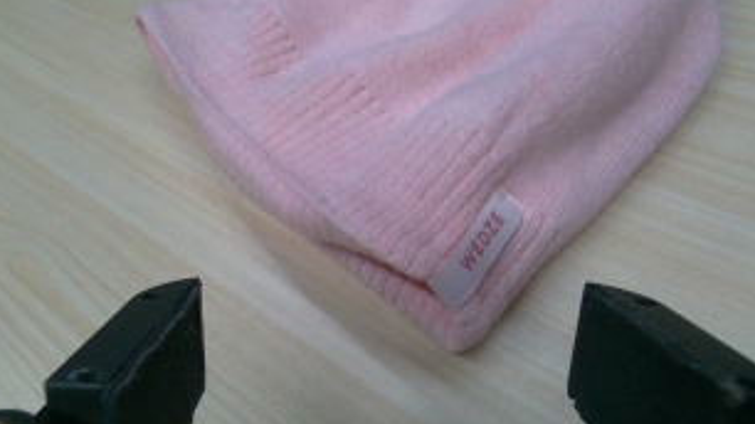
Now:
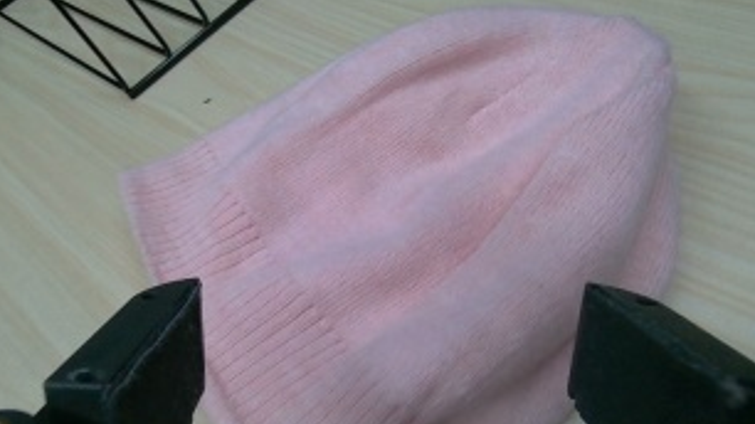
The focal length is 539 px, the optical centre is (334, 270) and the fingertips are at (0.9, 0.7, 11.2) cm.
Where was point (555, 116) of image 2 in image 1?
out of view
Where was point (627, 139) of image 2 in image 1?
out of view
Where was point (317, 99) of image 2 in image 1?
out of view
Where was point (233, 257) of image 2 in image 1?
[270, 65]
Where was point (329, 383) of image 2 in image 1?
[393, 140]
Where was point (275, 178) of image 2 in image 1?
out of view
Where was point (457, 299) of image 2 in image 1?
[522, 50]
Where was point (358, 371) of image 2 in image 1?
[426, 119]
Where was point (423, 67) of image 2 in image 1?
out of view
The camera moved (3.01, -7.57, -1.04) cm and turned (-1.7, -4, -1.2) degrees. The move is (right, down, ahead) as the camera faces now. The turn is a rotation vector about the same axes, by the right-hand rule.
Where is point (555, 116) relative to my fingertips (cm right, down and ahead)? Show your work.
Same point in image 1: out of view, so can't triangulate
Estimated depth ≈ 18.8 cm
Right of the camera = (x - centre x) · depth / focal length = (555 - 334) · 18.8 / 539 = 7.7 cm
Down from the camera = (y - centre y) · depth / focal length = (116 - 270) · 18.8 / 539 = -5.4 cm
From the fingertips = (right, down, depth) - fingertips = (7.7, -5.4, 18.8) - (0.9, 0.7, 11.2) = (6.8, -6.1, 7.6) cm
Between the fingers? no
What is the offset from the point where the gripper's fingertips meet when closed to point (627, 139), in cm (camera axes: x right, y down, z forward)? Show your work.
Same point in image 1: out of view, so can't triangulate
Estimated depth ≈ 17.3 cm
Right of the camera = (x - centre x) · depth / focal length = (627 - 334) · 17.3 / 539 = 9.4 cm
Down from the camera = (y - centre y) · depth / focal length = (139 - 270) · 17.3 / 539 = -4.2 cm
From the fingertips = (right, down, depth) - fingertips = (9.4, -4.2, 17.3) - (0.9, 0.7, 11.2) = (8.5, -4.9, 6.1) cm
Between the fingers? no
